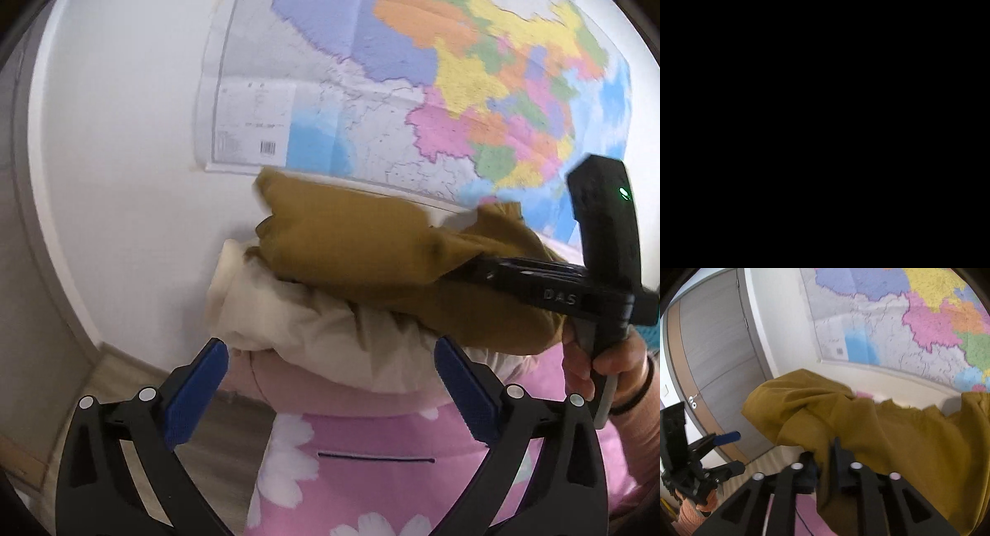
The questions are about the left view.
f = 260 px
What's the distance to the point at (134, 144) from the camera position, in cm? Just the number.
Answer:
34.8
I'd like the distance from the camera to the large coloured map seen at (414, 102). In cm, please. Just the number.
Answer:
29.6
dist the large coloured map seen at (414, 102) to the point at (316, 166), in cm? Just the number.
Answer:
17.5
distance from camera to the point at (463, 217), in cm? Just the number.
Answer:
37.9
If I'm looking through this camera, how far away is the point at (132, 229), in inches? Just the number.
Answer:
17.6
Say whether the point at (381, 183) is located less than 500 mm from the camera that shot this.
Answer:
yes
